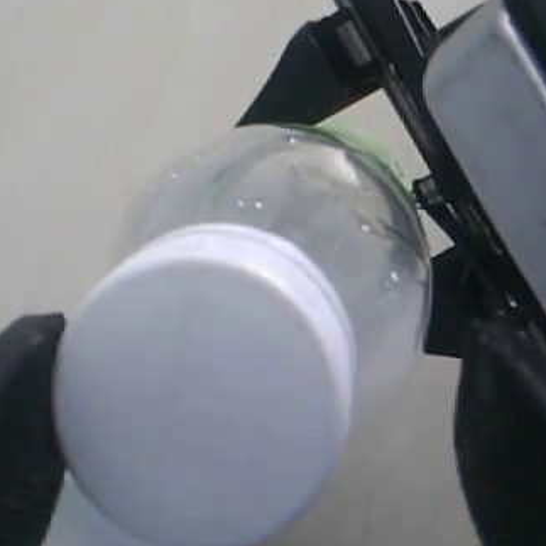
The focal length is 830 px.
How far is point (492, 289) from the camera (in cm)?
22.5
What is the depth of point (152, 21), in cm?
35.9
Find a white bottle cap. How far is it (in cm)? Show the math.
Location: (205, 386)
Endpoints: (54, 387), (352, 387)
Size in pixels = 352 - 54 = 298 px
Physical size: about 3.8 cm
Depth = focal length * physical size / size in pixels = 830 * 3.8 / 298 = 10.6 cm
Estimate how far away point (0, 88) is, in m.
0.358
